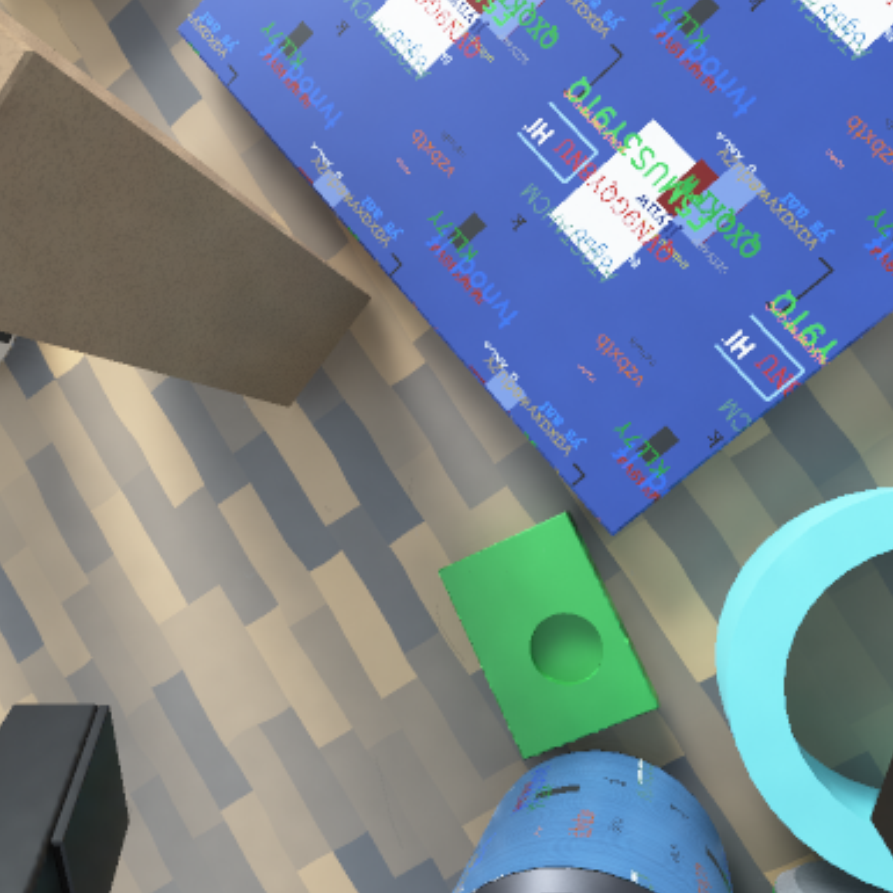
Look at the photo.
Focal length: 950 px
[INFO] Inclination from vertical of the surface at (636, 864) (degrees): 0 degrees
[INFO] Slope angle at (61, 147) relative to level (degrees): 90 degrees
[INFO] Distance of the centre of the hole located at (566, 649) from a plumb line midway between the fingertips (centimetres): 2.5 cm
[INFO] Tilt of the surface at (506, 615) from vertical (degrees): 90 degrees
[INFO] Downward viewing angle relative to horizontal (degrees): 78 degrees
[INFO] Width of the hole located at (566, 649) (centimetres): 2.2 cm
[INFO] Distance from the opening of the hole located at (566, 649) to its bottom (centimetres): 0.5 cm
